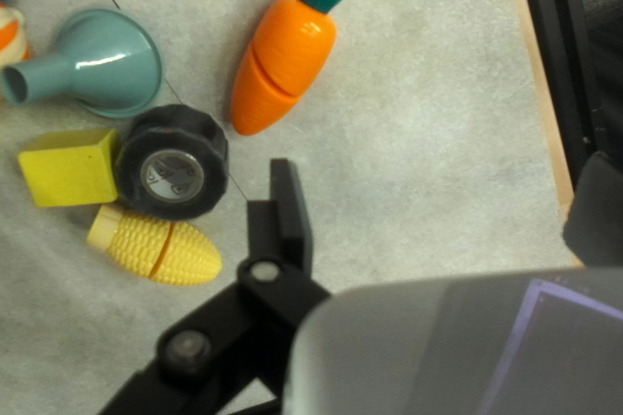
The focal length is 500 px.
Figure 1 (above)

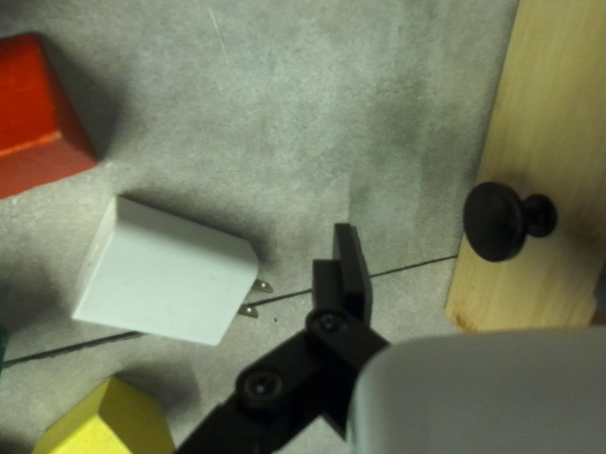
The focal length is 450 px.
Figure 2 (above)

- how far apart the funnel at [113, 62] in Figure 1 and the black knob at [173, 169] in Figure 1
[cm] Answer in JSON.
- {"estimate_cm": 5.8}
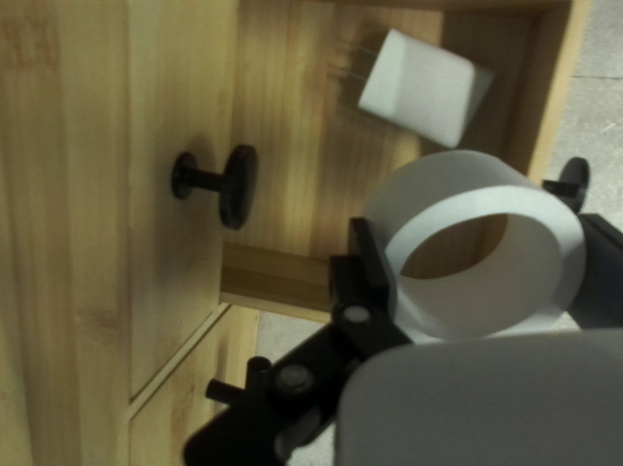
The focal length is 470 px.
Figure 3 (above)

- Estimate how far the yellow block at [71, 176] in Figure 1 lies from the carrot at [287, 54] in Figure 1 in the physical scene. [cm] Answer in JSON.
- {"estimate_cm": 11.8}
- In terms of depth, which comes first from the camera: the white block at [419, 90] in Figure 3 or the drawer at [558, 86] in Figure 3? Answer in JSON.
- {"estimate": "drawer"}
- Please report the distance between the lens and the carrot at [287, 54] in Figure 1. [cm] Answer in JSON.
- {"estimate_cm": 21.4}
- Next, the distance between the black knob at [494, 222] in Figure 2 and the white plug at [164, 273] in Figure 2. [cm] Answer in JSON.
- {"estimate_cm": 12.6}
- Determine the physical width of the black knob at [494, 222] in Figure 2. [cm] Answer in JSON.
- {"estimate_cm": 3.3}
